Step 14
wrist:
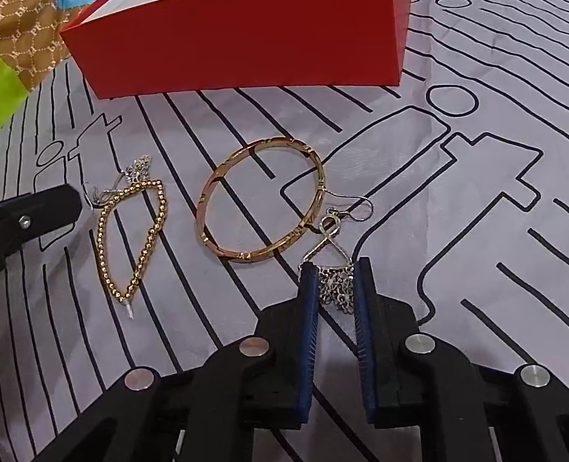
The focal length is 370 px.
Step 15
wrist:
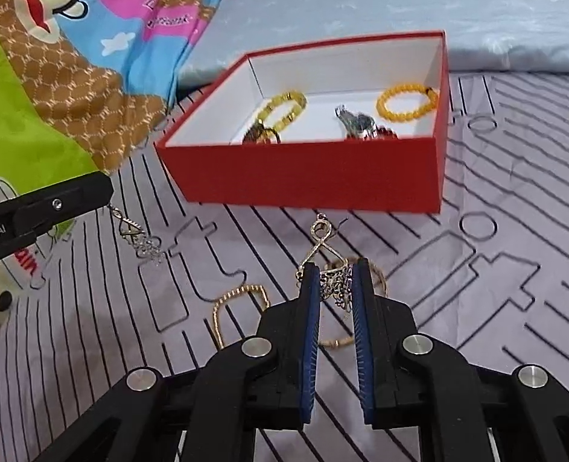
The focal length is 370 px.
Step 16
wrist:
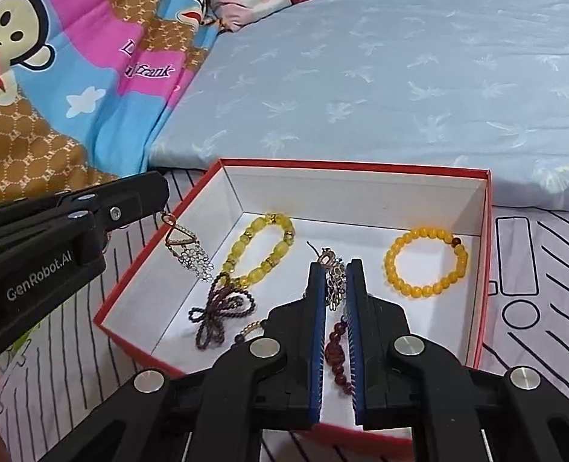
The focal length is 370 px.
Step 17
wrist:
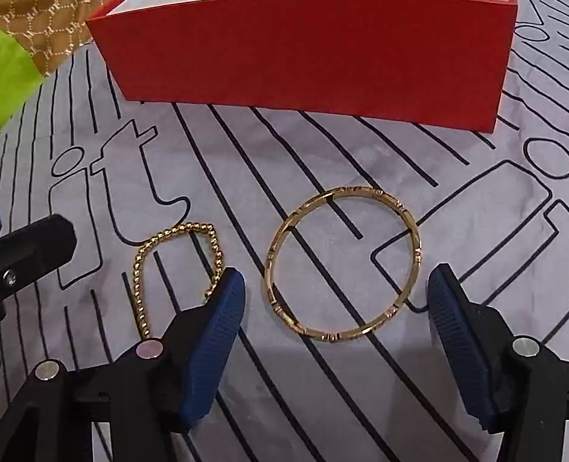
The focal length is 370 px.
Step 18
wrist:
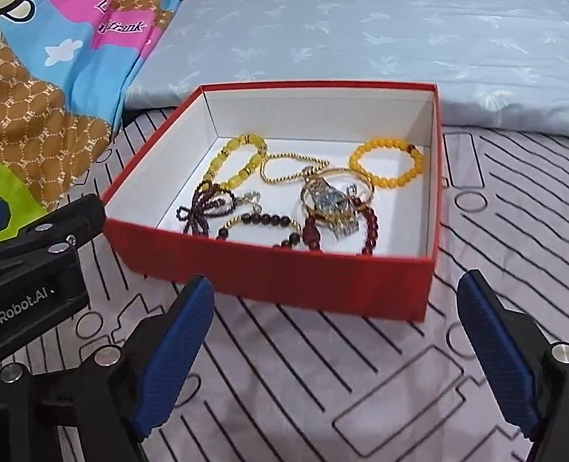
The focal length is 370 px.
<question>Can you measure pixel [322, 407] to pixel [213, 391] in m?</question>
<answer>Estimated: 0.067 m.</answer>
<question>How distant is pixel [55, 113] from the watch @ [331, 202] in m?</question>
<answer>That's roughly 0.400 m.</answer>
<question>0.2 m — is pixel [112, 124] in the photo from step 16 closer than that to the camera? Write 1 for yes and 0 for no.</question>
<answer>0</answer>
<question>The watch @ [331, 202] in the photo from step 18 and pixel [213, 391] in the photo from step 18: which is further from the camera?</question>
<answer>The farther one is the watch @ [331, 202] in the photo from step 18.</answer>
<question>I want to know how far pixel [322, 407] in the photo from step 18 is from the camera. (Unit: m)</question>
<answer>It's 0.195 m away.</answer>
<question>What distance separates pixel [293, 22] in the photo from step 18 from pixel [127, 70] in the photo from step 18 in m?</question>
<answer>Approximately 0.258 m.</answer>
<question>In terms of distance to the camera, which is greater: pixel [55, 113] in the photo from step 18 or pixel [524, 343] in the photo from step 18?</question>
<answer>Probably pixel [55, 113] in the photo from step 18.</answer>
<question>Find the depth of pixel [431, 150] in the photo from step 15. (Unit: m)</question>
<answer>Its depth is about 0.205 m.</answer>
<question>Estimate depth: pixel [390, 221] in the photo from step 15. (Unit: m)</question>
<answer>The depth is 0.253 m.</answer>
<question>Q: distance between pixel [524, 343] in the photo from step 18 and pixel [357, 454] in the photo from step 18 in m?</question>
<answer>Straight line: 0.138 m.</answer>
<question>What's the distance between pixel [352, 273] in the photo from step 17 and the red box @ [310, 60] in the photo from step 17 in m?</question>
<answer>Roughly 0.092 m in a straight line.</answer>
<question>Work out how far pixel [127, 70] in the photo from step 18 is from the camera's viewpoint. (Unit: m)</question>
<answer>Somewhere near 0.469 m.</answer>
